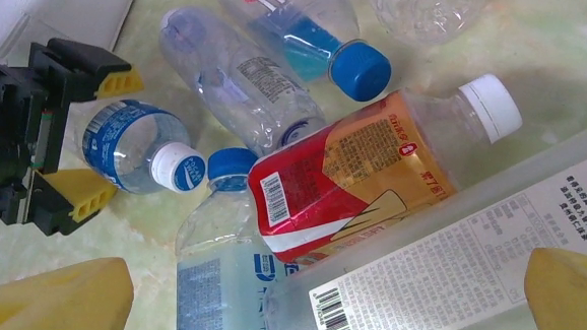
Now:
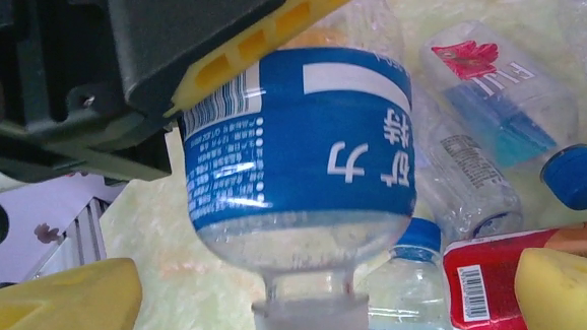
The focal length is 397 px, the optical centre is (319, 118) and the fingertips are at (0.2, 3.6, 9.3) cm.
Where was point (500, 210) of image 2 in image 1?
[298, 118]
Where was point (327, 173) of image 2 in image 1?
out of view
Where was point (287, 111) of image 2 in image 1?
out of view
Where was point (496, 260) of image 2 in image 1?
[291, 162]
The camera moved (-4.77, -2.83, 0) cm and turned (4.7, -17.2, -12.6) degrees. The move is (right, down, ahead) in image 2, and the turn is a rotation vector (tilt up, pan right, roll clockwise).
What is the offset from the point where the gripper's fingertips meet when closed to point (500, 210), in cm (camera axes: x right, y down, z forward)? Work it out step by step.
Same point in image 1: (298, 118)
Lens distortion: small
Corrected for the turn = (298, 118) rotated by (-4.7, 17.2, 12.6) degrees = (415, 160)
Disparity in x = 415 - 500 = -85 px
Pixels from centre = 415 - 319 = 96 px
Depth = (focal length · move right - pixels from centre · move ahead) / disparity = (397 · (-4.77) - 96 · 0) / (-85) = (-1893.69 - 0) / (-85) = -1893.69 / (-85) = 22.3 cm
Right of the camera = (x - centre x) · depth / focal length = (500 - 319) · 22.3 / 397 = 10.2 cm
Down from the camera = (y - centre y) · depth / focal length = (210 - 118) · 22.3 / 397 = 5.2 cm
From the fingertips = (right, down, depth) - fingertips = (10.2, 5.2, 22.3) - (0.2, 3.6, 9.3) = (10.0, 1.6, 13.0) cm
Between the fingers? no
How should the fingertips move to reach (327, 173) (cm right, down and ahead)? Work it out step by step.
Same point in image 1: out of view, so can't triangulate
Estimated depth ≈ 8.9 cm
Right of the camera = (x - centre x) · depth / focal length = (327 - 319) · 8.9 / 397 = 0.2 cm
Down from the camera = (y - centre y) · depth / focal length = (173 - 118) · 8.9 / 397 = 1.2 cm
From the fingertips = (right, down, depth) - fingertips = (0.2, 1.2, 8.9) - (0.2, 3.6, 9.3) = (0.0, -2.4, -0.4) cm
Between the fingers? no
